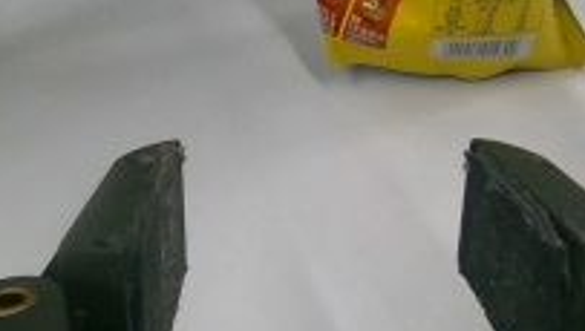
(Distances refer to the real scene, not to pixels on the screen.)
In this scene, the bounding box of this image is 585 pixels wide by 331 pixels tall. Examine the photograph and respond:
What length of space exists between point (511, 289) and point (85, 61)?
241mm

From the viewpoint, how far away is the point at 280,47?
0.270 m

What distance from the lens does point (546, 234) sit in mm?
81

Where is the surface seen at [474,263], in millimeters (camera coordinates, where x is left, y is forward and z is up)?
(-30, 104, -16)

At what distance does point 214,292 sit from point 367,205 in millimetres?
57

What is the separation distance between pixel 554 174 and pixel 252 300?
12.1 centimetres

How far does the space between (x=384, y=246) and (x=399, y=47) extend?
7.2 cm

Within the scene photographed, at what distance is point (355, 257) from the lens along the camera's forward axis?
0.197 m

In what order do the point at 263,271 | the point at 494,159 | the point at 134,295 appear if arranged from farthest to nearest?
1. the point at 263,271
2. the point at 494,159
3. the point at 134,295

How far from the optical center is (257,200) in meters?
0.219

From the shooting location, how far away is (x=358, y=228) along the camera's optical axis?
0.669 ft

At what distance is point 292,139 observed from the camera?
23.5 centimetres

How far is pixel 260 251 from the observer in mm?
206

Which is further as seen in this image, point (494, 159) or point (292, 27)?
point (292, 27)

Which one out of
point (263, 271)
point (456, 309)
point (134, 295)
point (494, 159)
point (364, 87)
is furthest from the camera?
point (364, 87)

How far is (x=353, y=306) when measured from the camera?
18.7 centimetres

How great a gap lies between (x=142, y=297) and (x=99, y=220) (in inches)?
0.45

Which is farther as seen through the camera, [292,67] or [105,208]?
[292,67]

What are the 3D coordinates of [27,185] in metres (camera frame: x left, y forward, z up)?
(0.105, 0.244, -0.008)

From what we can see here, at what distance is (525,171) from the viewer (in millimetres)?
93

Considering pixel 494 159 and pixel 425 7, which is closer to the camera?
pixel 494 159

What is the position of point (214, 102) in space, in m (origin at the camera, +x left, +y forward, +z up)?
(0.032, 0.255, 0.026)

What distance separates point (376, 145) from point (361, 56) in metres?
0.035
